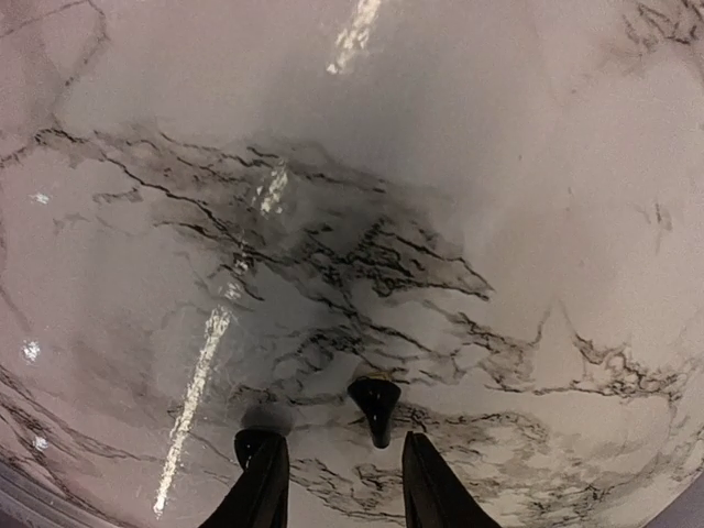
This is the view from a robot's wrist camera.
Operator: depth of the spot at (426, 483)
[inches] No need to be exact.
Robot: I'd estimate 3 inches.
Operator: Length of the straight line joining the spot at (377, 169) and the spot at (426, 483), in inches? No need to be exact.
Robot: I get 3 inches.
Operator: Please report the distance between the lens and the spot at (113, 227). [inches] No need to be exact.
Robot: Roughly 4 inches from the viewpoint.
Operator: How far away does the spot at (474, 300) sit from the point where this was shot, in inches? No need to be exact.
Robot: Maybe 4 inches.
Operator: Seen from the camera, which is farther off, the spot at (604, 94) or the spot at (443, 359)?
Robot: It's the spot at (443, 359).
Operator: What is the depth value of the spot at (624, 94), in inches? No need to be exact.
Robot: Approximately 3 inches.
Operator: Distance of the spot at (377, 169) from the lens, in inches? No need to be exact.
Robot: Somewhere near 3 inches.
